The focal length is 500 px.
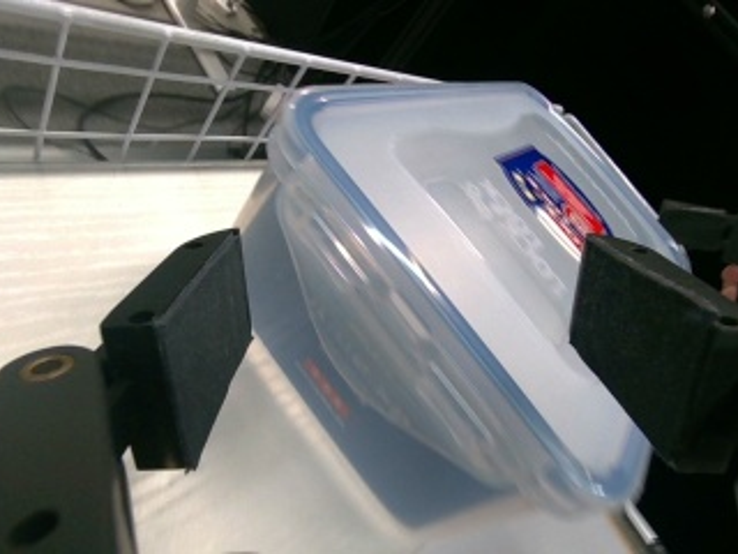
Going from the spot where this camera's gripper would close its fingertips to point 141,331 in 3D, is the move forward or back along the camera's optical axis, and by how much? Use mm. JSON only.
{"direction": "back", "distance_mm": 39}

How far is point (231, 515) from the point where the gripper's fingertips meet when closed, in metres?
0.247

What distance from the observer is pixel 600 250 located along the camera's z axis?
0.105 m

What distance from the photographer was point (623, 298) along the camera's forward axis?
0.096m

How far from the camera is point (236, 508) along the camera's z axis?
0.298 metres

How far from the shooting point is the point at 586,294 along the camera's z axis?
11.3cm

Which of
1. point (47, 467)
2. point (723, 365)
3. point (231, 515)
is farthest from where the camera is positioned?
point (231, 515)

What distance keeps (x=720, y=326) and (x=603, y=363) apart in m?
0.032

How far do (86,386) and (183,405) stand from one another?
0.016m

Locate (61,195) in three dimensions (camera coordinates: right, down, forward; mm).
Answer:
(-210, -56, 344)

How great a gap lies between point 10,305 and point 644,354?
0.323 meters

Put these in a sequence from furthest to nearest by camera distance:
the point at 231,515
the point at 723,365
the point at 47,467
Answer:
the point at 231,515 → the point at 723,365 → the point at 47,467

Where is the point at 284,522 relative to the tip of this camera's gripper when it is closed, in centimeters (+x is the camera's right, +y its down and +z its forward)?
(-6.4, 15.0, 19.8)

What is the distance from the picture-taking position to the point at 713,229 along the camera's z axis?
275 mm

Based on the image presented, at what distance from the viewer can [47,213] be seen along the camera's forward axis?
1.086 feet

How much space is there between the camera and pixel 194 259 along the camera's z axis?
0.094 meters

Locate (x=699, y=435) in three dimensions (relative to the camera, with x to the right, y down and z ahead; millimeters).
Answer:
(54, 26, 79)

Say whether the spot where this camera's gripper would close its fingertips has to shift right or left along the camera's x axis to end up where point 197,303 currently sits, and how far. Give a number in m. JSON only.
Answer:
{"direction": "left", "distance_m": 0.041}

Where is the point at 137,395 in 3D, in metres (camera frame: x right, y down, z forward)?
(-0.035, 0.018, 0.077)

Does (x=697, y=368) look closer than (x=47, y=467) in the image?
No

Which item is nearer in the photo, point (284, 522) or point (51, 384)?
point (51, 384)

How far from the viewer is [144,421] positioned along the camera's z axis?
0.078 meters

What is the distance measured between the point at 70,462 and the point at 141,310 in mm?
27

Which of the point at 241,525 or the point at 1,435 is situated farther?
the point at 241,525

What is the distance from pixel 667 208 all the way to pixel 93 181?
38.1 cm

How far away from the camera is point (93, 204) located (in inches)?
13.92

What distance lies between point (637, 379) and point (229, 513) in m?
0.270
